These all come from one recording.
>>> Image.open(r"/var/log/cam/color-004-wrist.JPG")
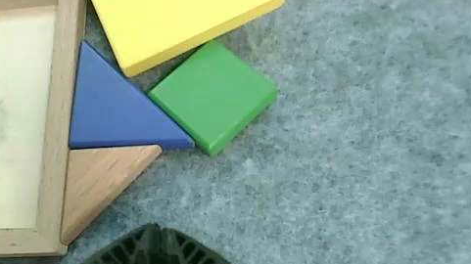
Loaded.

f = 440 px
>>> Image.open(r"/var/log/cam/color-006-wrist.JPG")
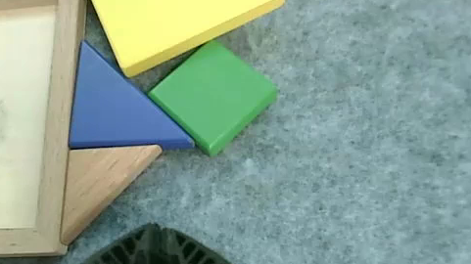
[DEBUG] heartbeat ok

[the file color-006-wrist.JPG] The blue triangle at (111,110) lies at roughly 16.7 centimeters from the camera.
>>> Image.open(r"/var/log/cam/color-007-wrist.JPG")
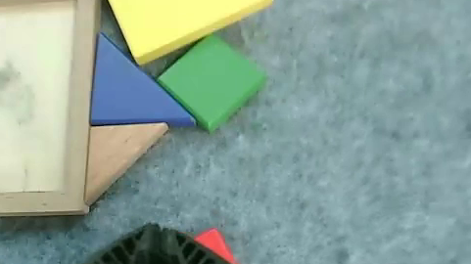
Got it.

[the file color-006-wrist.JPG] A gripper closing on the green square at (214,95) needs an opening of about 3.4 centimeters.
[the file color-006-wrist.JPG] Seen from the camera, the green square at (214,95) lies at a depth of 16.3 centimeters.
